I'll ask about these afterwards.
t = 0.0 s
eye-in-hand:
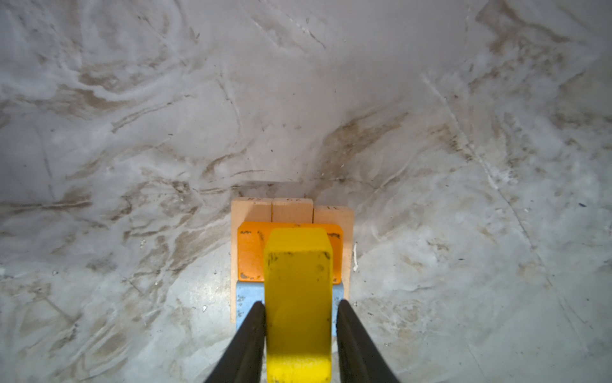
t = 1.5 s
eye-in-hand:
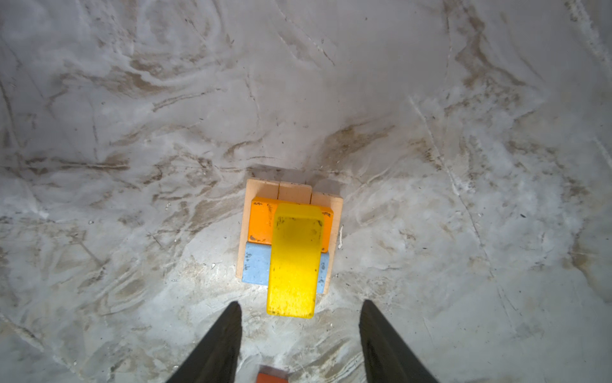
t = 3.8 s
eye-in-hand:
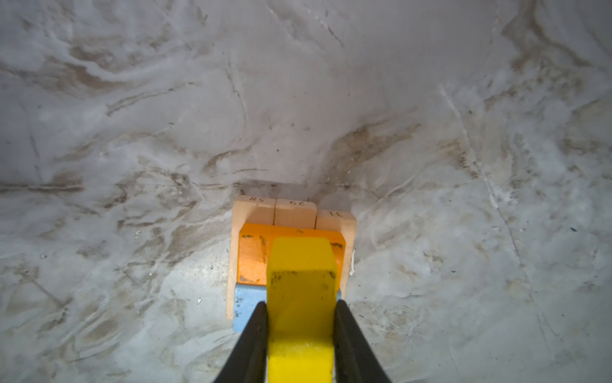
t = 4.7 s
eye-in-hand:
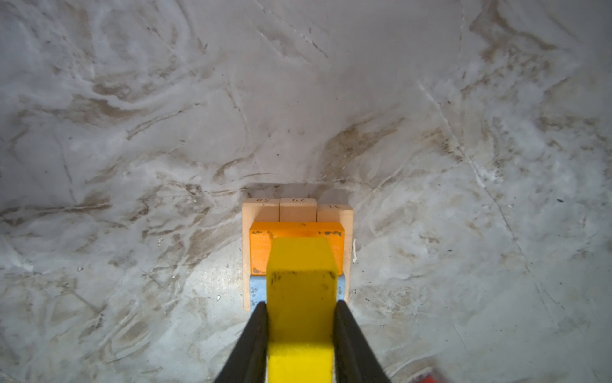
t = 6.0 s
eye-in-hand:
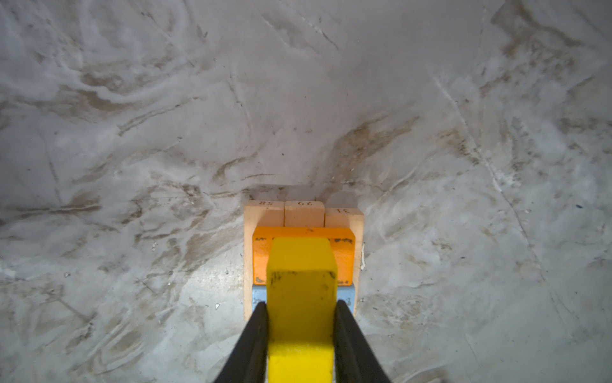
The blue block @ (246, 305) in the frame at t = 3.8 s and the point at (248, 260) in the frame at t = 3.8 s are 25 millimeters apart.
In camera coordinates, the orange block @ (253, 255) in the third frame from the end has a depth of 115 millimeters.
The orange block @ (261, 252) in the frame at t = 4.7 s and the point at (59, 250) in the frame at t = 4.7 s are 156 millimeters apart.
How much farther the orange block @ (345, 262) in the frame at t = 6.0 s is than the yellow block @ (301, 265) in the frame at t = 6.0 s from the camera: 35 millimeters.
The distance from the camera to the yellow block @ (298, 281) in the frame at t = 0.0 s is 87 millimeters.
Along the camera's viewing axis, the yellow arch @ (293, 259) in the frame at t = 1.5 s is 123 millimeters out.
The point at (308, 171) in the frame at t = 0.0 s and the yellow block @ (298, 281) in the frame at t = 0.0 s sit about 71 millimeters from each other.
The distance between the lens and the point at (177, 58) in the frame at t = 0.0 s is 132 millimeters.
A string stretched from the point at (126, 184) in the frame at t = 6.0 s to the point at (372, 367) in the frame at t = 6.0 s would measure 162 millimeters.
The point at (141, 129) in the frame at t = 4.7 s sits 144 millimeters from the camera.
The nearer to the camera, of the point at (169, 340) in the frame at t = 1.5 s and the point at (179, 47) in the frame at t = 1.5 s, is the point at (179, 47) in the frame at t = 1.5 s.
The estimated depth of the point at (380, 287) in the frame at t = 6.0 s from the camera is 159 millimeters.
